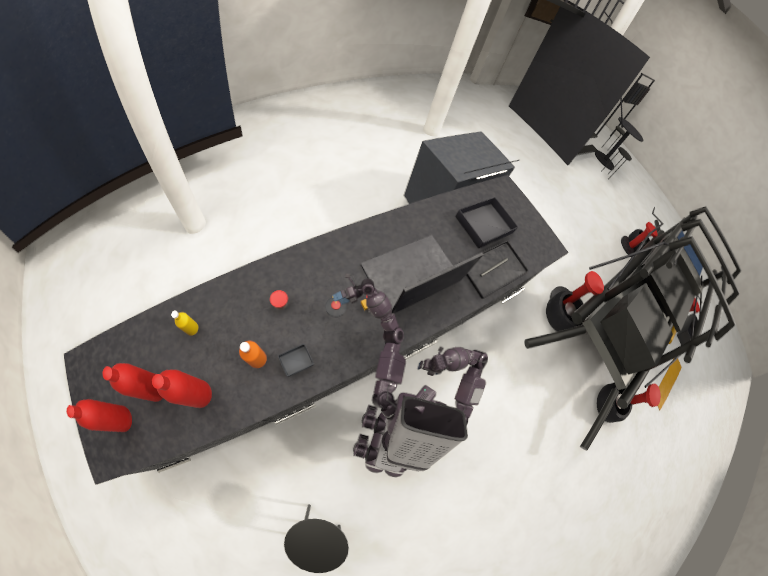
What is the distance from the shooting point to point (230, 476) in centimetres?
213.4

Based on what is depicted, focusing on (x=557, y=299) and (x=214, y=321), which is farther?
(x=557, y=299)

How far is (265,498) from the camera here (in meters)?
2.116

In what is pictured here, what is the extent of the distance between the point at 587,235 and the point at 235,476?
549.9 cm

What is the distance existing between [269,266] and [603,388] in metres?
3.843

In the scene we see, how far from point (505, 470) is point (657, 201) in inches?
293.88

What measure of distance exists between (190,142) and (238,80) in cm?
178.0

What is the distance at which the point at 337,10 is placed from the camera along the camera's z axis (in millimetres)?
3347

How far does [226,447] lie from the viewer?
88.10 inches

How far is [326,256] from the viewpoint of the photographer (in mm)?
2150

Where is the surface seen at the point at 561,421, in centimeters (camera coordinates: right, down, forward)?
(196.5, 147.8, 283.6)

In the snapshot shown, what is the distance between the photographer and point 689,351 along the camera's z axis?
6.591 feet

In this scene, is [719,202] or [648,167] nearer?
[719,202]

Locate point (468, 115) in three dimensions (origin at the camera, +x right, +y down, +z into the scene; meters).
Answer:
(1.515, -3.092, 4.845)

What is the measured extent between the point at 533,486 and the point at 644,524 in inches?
96.93

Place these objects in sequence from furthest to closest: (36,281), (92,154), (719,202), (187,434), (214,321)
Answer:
1. (719,202)
2. (36,281)
3. (92,154)
4. (214,321)
5. (187,434)

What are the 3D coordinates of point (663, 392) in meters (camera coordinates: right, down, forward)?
(4.293, 1.605, 3.210)

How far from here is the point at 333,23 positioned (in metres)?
3.542

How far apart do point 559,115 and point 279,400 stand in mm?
6111

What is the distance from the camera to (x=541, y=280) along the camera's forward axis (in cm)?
355.8

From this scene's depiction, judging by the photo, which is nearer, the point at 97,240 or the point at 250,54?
the point at 97,240

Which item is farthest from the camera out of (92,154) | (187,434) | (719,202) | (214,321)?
(719,202)

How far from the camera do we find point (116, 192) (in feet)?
9.988
